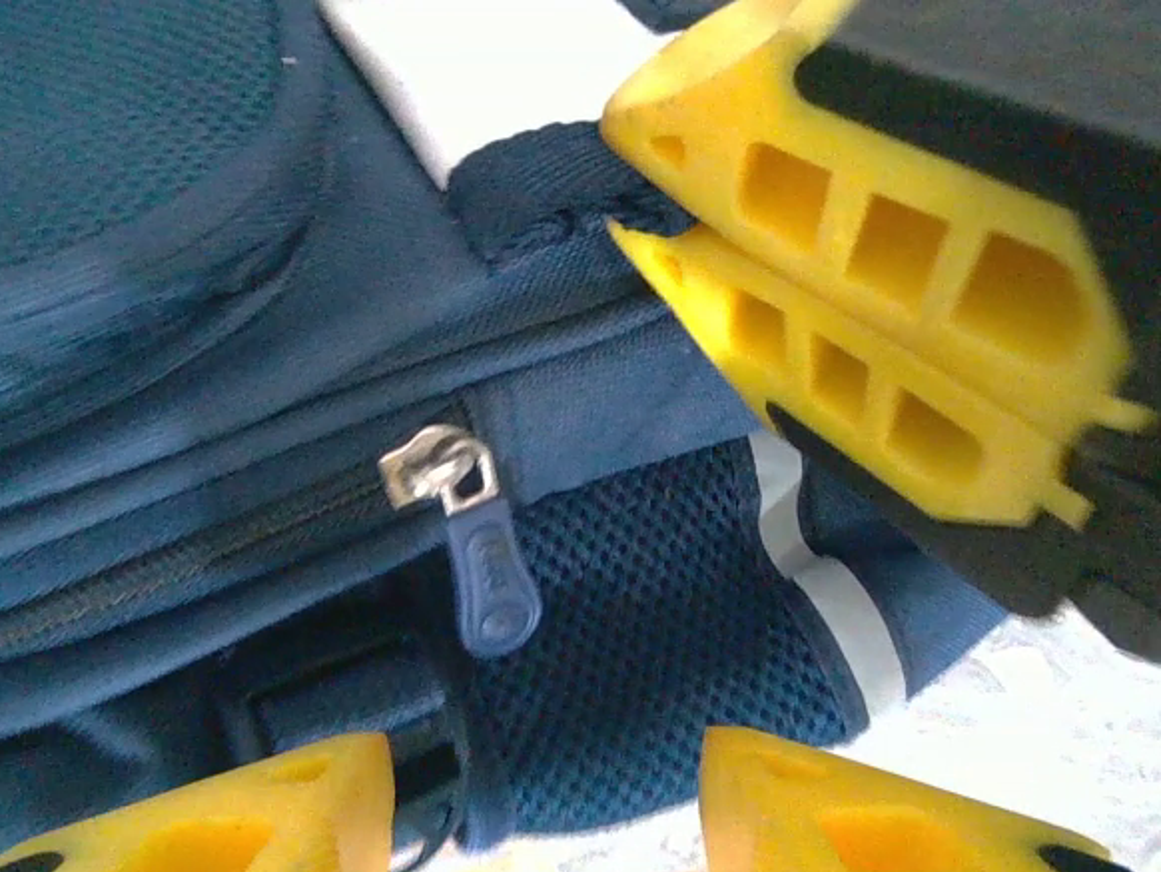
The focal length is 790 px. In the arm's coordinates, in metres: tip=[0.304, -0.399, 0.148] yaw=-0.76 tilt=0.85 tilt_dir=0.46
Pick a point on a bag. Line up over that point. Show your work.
Bag: at (485, 577)
Spot straight below the gripper: (458, 769)
Gap right in the image: about -0.001 m
Gap up in the image: about 0.029 m
Image right, in the arm's axes = (cos(yaw), sin(yaw)) = (cos(-0.76), sin(-0.76)) = (0.725, -0.689)
Image up, in the arm's axes = (-sin(yaw), cos(yaw)) = (0.689, 0.725)
Move = gap right * image right + gap up * image up = -0.001 * (0.725, -0.689) + 0.029 * (0.689, 0.725) = (0.019, 0.022) m
Target = tip + move = (0.304, -0.399) + (0.019, 0.022) = (0.323, -0.377) m
Length of the move = sqrt(0.019^2 + 0.022^2) = 0.029 m
Lined up before the move (within 0.02 m)? 0.029 >= 0.02, so no
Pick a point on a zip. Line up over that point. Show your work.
Zip: at (445, 467)
Spot straight below the gripper: (458, 769)
Gap right in the image: about -0.010 m
Gap up in the image: about 0.043 m
Image right, in the arm's axes = (cos(yaw), sin(yaw)) = (cos(-0.76), sin(-0.76)) = (0.725, -0.689)
Image up, in the arm's axes = (-sin(yaw), cos(yaw)) = (0.689, 0.725)
Move = gap right * image right + gap up * image up = -0.010 * (0.725, -0.689) + 0.043 * (0.689, 0.725) = (0.022, 0.038) m
Target = tip + move = (0.304, -0.399) + (0.022, 0.038) = (0.326, -0.361) m
Length of the move = sqrt(0.022^2 + 0.038^2) = 0.044 m
Lined up before the move (within 0.02 m)? 0.044 >= 0.02, so no
